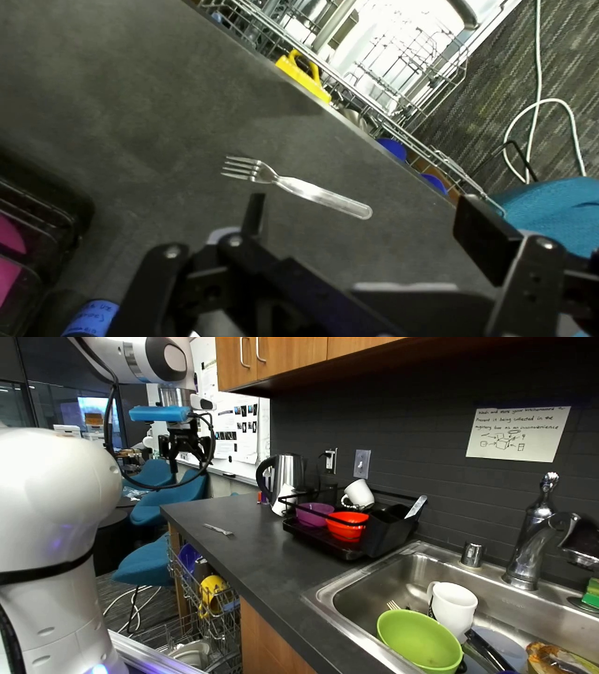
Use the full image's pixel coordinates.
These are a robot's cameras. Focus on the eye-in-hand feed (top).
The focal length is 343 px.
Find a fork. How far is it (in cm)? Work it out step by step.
Location: (322, 196)
Edge pixels: (225, 161), (372, 209)
Span in the image = √((372 − 225)² + (209 − 161)²) = 155 px
Real span ≈ 16.4 cm
Distance = focal length × real span ÷ span in the image = 343 × 16.4 ÷ 155 = 36.3 cm
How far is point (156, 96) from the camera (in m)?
0.327
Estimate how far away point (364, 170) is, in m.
0.354
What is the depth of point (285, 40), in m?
0.510
